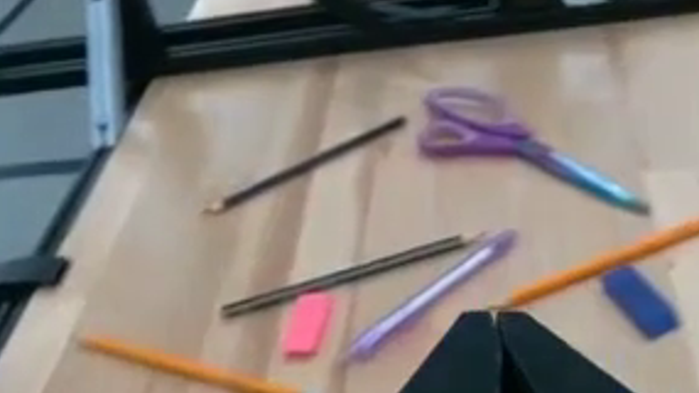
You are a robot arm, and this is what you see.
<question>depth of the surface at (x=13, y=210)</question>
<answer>~219.3 centimeters</answer>
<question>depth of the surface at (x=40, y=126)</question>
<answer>~253.7 centimeters</answer>
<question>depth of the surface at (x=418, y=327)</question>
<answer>~46.0 centimeters</answer>
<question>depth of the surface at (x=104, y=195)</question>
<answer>~63.7 centimeters</answer>
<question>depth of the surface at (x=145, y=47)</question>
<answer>~75.3 centimeters</answer>
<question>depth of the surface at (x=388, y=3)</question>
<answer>~72.7 centimeters</answer>
